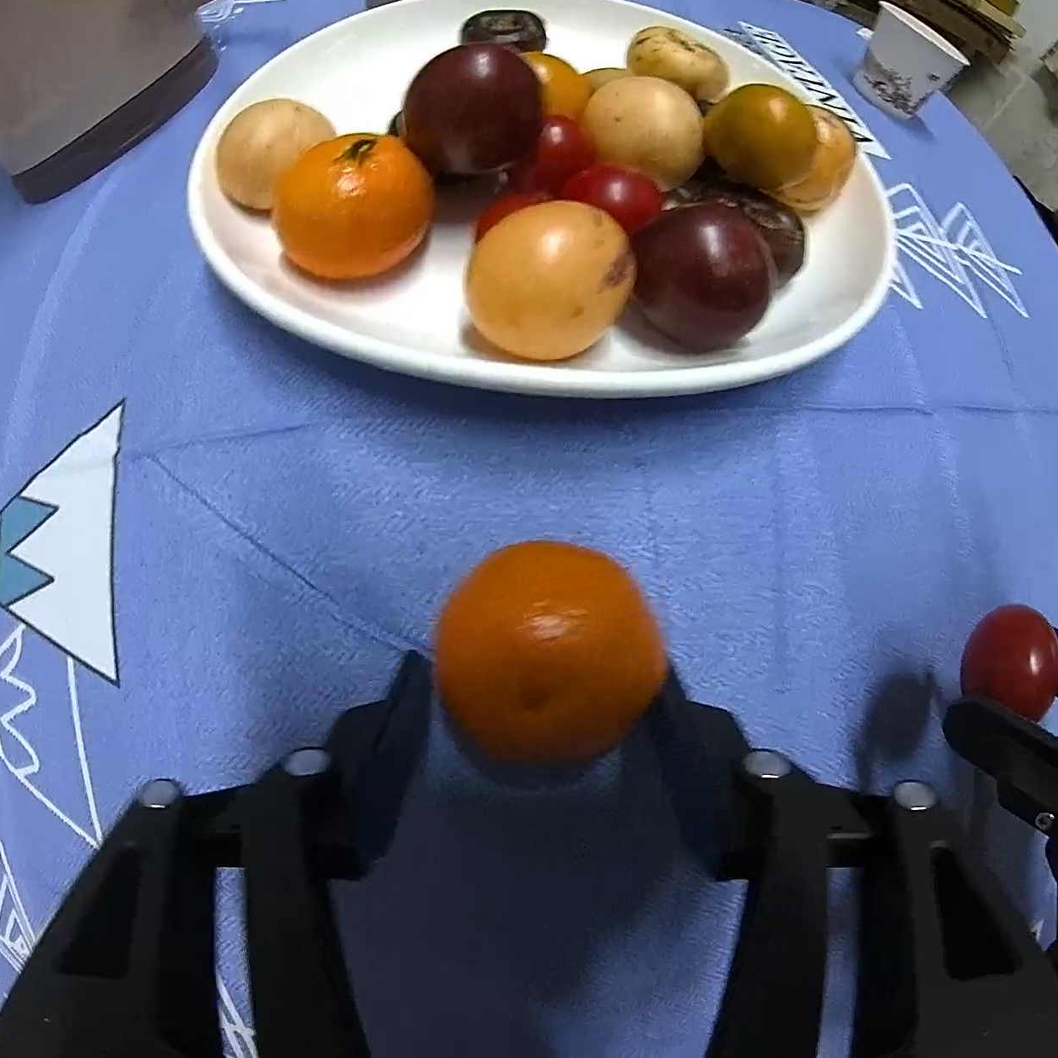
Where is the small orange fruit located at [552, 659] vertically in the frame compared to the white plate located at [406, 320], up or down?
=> down
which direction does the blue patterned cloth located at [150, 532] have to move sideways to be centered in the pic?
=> right
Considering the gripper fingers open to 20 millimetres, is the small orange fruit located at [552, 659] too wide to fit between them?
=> yes
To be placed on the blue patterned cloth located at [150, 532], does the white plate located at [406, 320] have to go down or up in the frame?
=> down
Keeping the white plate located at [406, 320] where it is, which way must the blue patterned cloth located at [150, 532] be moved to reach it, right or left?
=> right
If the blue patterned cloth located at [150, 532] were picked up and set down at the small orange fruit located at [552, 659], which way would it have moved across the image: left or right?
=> right
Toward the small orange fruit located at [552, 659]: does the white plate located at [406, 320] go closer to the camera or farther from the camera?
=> closer
